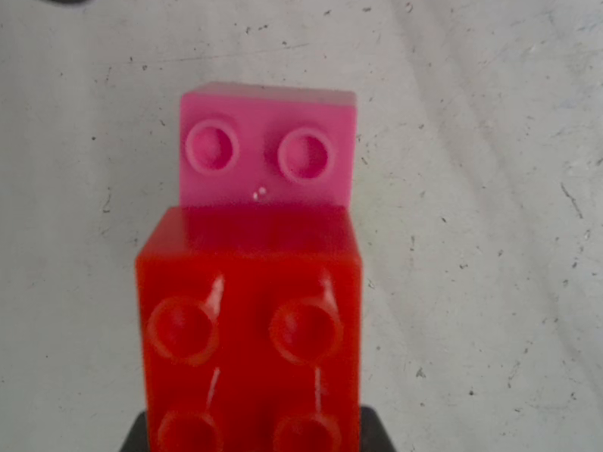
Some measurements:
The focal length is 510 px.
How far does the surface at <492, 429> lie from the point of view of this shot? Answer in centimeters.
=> 21.0 cm.
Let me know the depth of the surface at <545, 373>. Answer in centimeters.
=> 20.1 cm.
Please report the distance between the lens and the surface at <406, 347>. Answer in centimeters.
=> 20.1 cm.
